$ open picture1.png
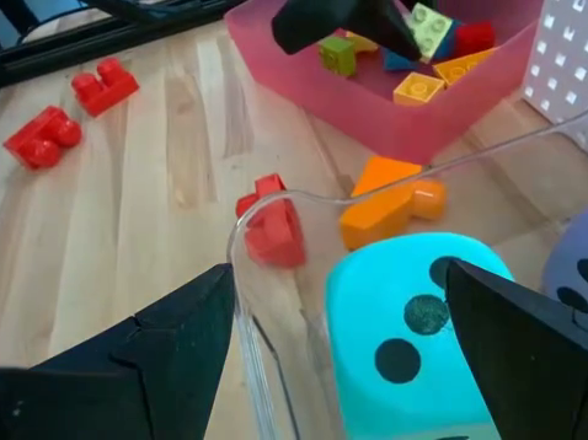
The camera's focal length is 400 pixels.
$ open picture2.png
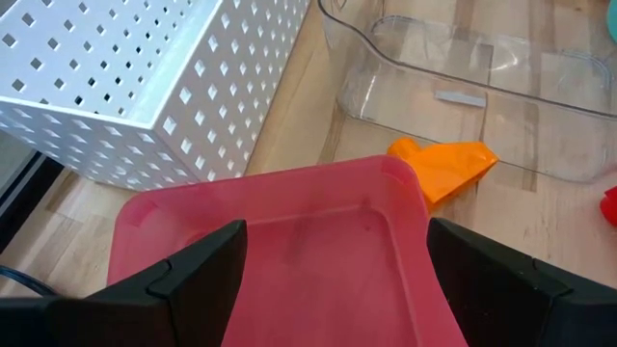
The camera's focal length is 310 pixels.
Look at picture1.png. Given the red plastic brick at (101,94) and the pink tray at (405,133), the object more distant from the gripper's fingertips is the red plastic brick.
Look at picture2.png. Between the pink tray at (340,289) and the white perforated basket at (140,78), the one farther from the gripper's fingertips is the white perforated basket.
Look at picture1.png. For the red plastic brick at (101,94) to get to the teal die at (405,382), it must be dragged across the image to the right.
